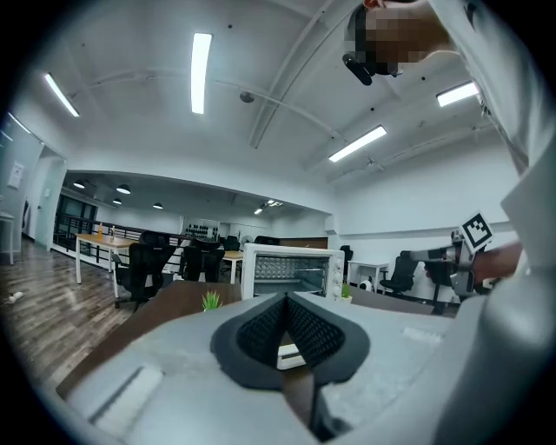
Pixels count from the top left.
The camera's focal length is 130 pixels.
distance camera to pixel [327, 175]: 372 centimetres
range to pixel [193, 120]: 207 centimetres
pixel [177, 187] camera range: 374 centimetres
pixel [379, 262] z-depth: 247 centimetres
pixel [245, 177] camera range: 282 centimetres
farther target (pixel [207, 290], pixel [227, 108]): Pixel [227, 108]
